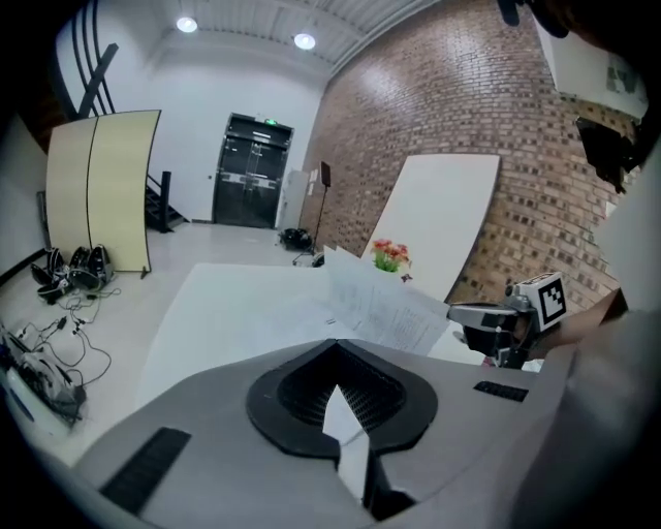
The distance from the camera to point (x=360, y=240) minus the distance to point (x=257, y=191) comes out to -2.22m.
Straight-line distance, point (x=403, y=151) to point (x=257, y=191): 4.32m.
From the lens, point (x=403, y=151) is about 1.46m away.
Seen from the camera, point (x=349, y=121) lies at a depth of 2.37m.
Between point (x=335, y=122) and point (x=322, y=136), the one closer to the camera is point (x=335, y=122).
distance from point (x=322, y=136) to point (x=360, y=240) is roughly 3.24m
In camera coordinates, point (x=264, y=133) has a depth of 3.64m.
